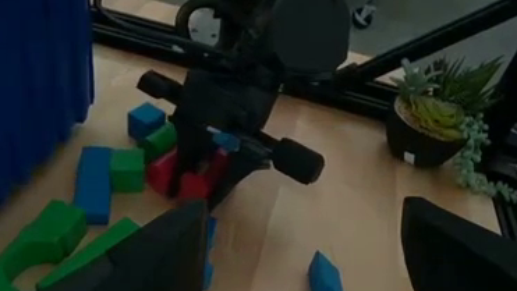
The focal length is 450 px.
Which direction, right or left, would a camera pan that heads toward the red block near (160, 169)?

left

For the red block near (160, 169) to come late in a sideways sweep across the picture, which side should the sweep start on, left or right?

right

